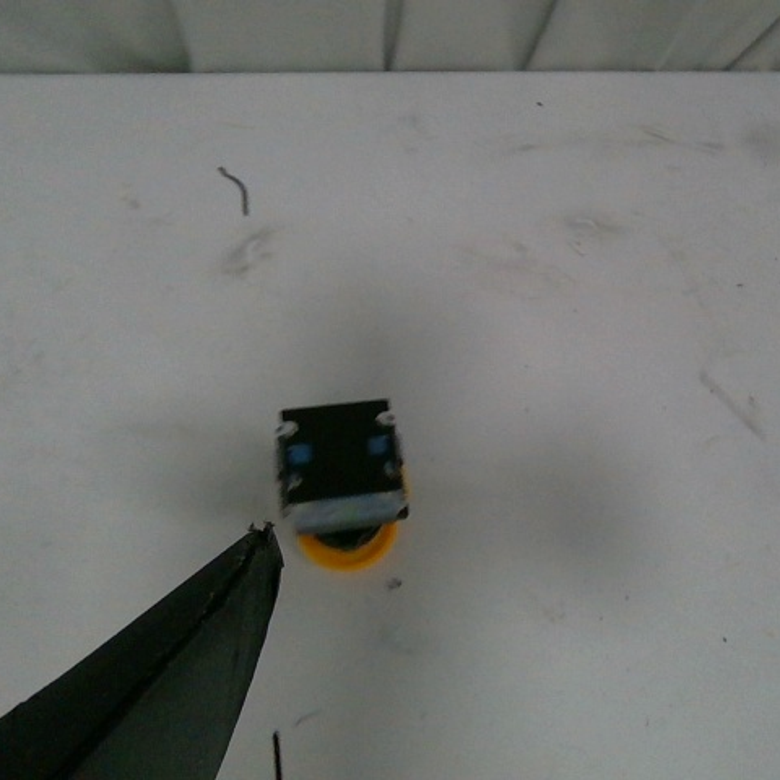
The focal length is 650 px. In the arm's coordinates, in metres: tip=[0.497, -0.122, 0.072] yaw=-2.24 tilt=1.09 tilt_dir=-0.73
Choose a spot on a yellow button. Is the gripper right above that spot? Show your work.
Yellow button: pixel (340, 475)
Spot straight below the gripper: (439, 683)
Offset right in the picture ≈ -0.037 m
Offset up in the picture ≈ 0.042 m
Picture right, in the arm's axes = (cos(yaw), sin(yaw)) = (cos(-2.24), sin(-2.24)) = (-0.620, -0.784)
Picture up, in the arm's axes = (-sin(yaw), cos(yaw)) = (0.784, -0.620)
Move = offset right × picture right + offset up × picture up = -0.037 × (-0.620, -0.784) + 0.042 × (0.784, -0.620) = (0.056, 0.003) m
Goal = tip + move = (0.497, -0.122) + (0.056, 0.003) = (0.553, -0.119) m
Length of the move = √(0.056² + 0.003²) = 0.056 m
Lined up (within 0.02 m)? 0.056 ≥ 0.02, so no
